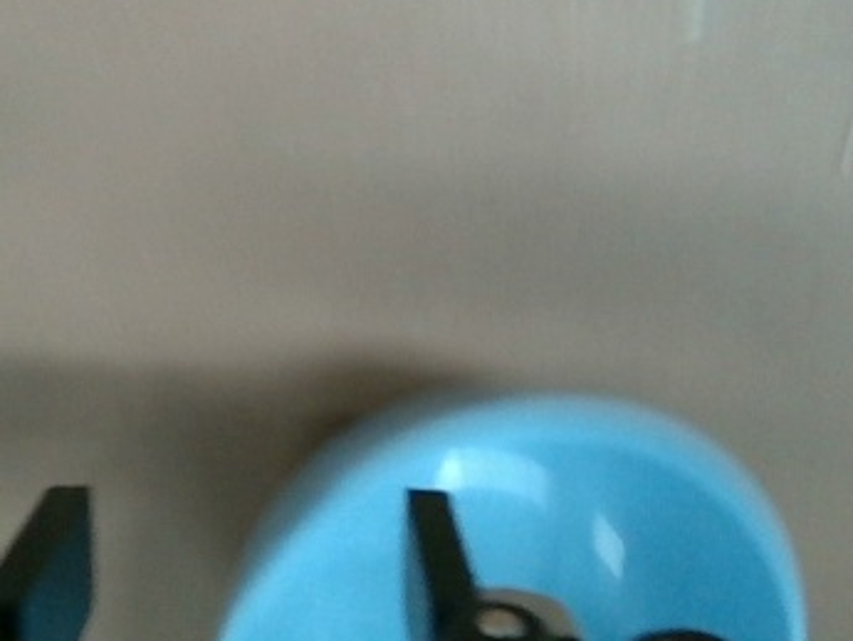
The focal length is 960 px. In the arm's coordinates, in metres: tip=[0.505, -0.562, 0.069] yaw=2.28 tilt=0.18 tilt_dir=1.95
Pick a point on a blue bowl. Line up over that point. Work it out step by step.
Blue bowl: pixel (602, 506)
Where the gripper would land: (214, 437)
Gap right in the picture ≈ 0.091 m
Gap up in the picture ≈ -0.019 m
Picture right, in the arm's axes = (cos(yaw), sin(yaw)) = (cos(2.28), sin(2.28)) = (-0.651, 0.759)
Picture up, in the arm's axes = (-sin(yaw), cos(yaw)) = (-0.759, -0.651)
Move = gap right × picture right + gap up × picture up = 0.091 × (-0.651, 0.759) + (-0.019) × (-0.759, -0.651) = (-0.045, 0.081) m
Goal = tip + move = (0.505, -0.562) + (-0.045, 0.081) = (0.460, -0.481) m
Distance to move = √((-0.045)² + 0.081²) = 0.093 m
Lined up to begin with (within 0.02 m)? 0.093 ≥ 0.02, so no
